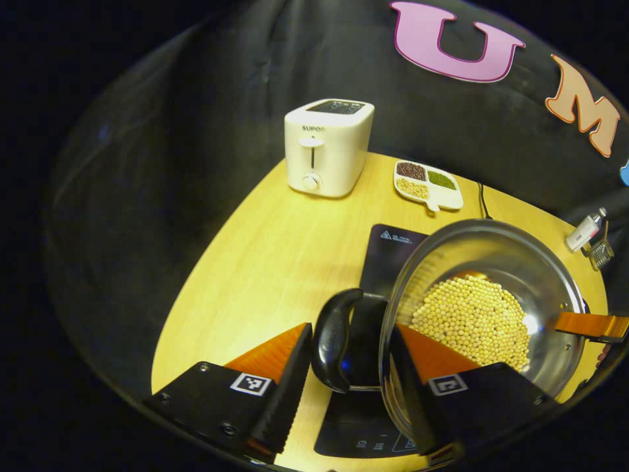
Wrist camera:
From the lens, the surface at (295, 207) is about 35.7 cm away.
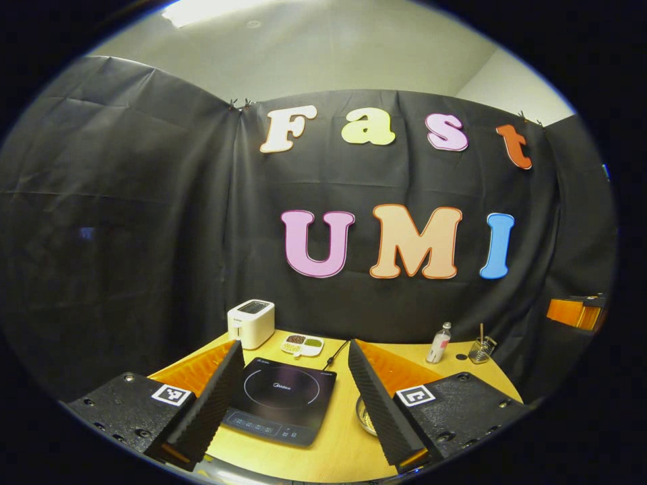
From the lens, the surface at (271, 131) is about 100.2 cm away.
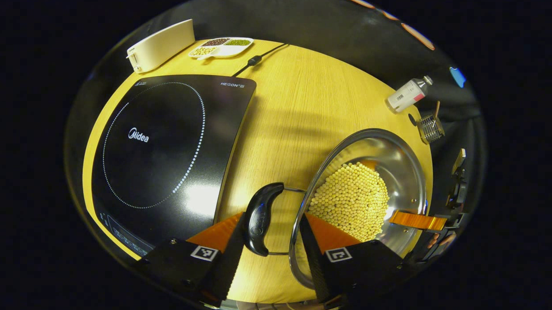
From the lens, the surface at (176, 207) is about 11.1 cm away.
